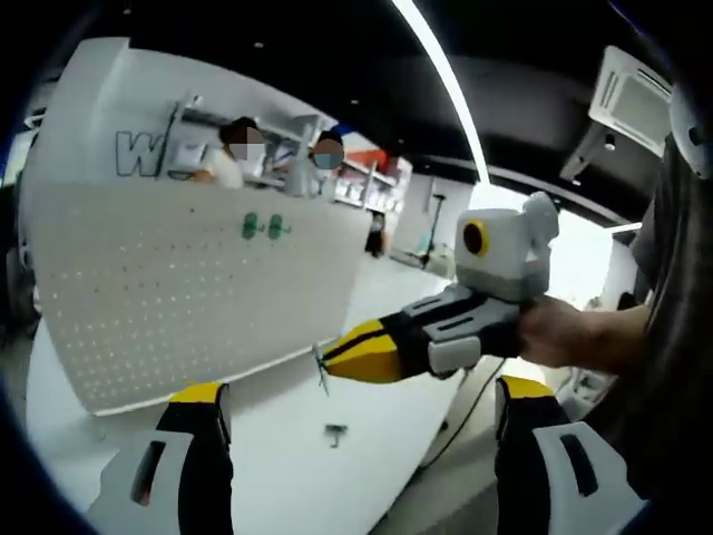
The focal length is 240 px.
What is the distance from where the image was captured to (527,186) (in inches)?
167.84

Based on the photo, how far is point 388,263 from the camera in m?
1.981

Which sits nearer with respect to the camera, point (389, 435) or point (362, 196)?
point (389, 435)

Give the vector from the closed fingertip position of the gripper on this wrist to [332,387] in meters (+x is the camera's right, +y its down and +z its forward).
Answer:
(-0.058, 0.205, 0.358)

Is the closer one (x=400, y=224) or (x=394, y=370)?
(x=394, y=370)

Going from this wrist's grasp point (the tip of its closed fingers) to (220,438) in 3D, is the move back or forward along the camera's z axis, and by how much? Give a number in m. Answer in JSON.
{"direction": "back", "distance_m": 0.067}

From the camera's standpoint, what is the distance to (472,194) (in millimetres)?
4937

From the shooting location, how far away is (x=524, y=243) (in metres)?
0.129

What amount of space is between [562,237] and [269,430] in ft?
19.089

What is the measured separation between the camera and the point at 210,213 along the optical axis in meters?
0.283

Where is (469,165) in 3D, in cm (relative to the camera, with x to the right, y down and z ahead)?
(236.3, -230.2, 433.2)

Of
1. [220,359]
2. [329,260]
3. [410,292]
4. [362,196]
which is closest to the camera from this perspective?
[220,359]

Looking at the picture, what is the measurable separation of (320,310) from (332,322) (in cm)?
8.0

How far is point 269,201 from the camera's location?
0.360 metres

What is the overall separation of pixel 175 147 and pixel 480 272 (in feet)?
7.353

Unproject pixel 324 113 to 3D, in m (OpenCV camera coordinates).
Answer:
(-0.550, -2.505, 3.088)

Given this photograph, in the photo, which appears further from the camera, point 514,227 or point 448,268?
point 448,268

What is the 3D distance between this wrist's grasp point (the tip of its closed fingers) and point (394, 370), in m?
0.028

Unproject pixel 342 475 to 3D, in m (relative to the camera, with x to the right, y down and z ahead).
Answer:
(-0.027, 0.320, 0.271)

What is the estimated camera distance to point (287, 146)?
2.768 metres

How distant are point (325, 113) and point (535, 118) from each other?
10.012 feet

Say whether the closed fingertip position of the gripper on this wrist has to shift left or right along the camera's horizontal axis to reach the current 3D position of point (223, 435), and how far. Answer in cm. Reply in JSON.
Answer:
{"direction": "left", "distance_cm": 4.9}

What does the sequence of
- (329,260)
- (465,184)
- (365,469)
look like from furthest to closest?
(465,184), (329,260), (365,469)

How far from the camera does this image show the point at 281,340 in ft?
1.632

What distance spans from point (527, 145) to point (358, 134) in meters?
2.986

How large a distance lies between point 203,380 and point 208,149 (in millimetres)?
2084

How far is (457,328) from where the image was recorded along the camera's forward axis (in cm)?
13.5
